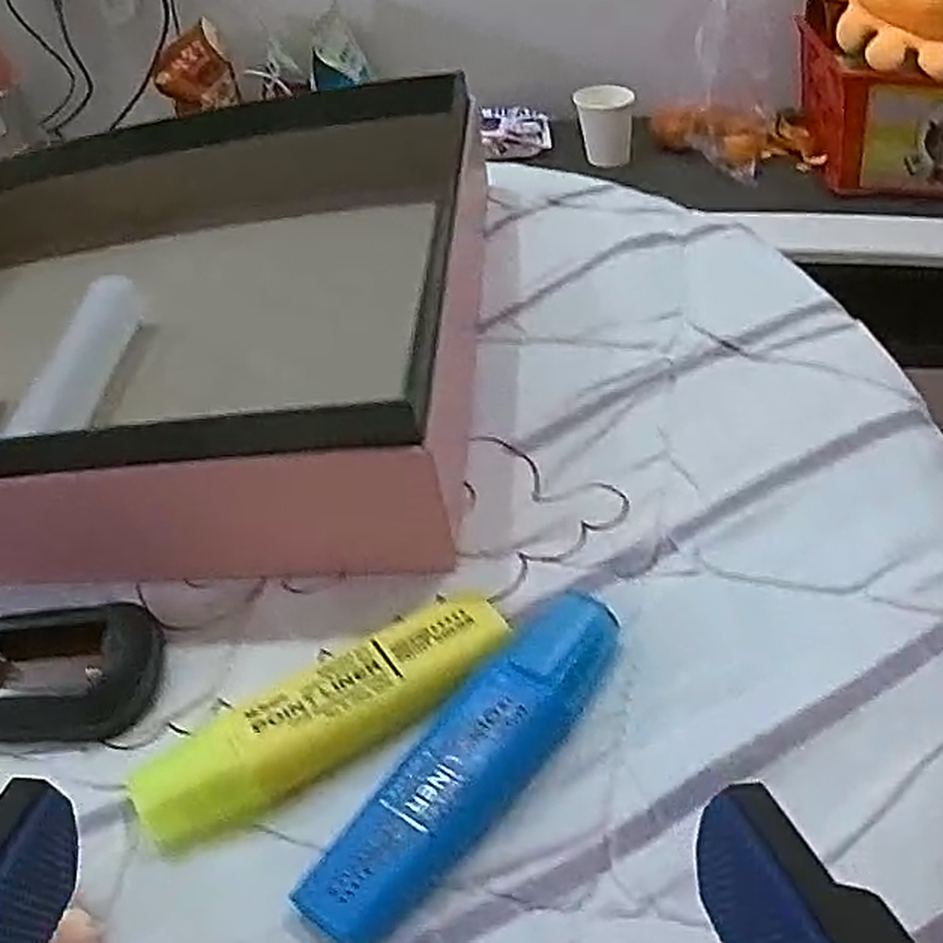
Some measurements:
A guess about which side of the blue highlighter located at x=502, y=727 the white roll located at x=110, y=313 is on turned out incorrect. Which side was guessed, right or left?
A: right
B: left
A
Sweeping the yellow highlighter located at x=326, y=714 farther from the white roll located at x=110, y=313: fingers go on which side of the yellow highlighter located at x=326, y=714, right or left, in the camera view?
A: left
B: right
A
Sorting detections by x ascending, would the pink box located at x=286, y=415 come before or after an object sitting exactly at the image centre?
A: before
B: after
A
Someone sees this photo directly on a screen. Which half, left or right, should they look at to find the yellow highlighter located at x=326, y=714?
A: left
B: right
A
